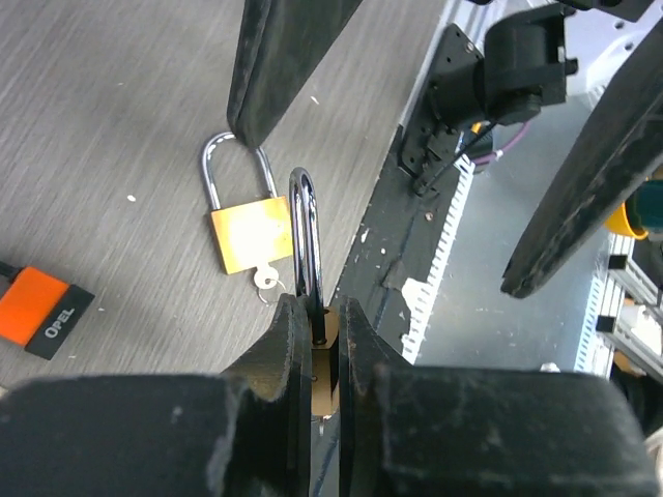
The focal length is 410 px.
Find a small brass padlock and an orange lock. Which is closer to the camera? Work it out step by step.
Small brass padlock: pixel (252, 232), depth: about 32.5 cm
Orange lock: pixel (42, 308), depth: about 24.2 cm
Comparison: 24.2 < 32.5
Closer: orange lock
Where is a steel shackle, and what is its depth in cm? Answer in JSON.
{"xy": [205, 159], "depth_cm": 31.6}
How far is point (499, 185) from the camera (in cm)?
53.5
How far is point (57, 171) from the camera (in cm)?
26.6
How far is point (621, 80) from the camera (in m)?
0.08
